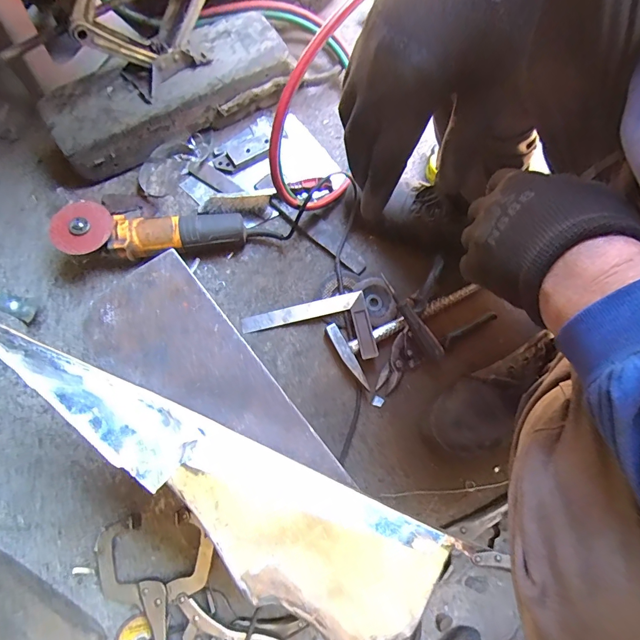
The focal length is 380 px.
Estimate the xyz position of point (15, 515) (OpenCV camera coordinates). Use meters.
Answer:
(-0.444, 0.285, 0.553)

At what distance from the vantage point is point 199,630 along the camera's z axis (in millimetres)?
508

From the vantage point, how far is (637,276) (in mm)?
204

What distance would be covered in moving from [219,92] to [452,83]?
584mm

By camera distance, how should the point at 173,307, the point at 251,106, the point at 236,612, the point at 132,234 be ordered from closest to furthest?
1. the point at 173,307
2. the point at 236,612
3. the point at 132,234
4. the point at 251,106

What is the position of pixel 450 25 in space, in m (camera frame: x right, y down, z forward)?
(0.069, -0.156, 0.201)

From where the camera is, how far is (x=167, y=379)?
36.5 centimetres

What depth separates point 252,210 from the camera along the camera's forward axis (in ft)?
2.233

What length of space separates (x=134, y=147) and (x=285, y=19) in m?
0.414

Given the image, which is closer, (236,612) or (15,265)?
(236,612)

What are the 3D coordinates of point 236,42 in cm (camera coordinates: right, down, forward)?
(-15.1, -50.2, 68.8)

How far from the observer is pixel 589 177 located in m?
0.323

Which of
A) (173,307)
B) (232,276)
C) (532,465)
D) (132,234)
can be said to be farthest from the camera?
(232,276)

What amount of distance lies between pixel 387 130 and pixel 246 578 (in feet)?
1.201

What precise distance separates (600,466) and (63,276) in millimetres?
757

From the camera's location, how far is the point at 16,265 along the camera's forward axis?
2.121 feet

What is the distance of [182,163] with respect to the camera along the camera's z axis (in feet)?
2.260

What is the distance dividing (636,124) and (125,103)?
26.99 inches

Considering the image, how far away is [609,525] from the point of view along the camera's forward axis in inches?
8.57

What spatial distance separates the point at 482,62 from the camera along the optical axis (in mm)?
212

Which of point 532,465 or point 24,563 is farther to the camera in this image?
point 24,563

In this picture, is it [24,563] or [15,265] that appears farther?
[15,265]

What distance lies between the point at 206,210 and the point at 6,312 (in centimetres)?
36.7
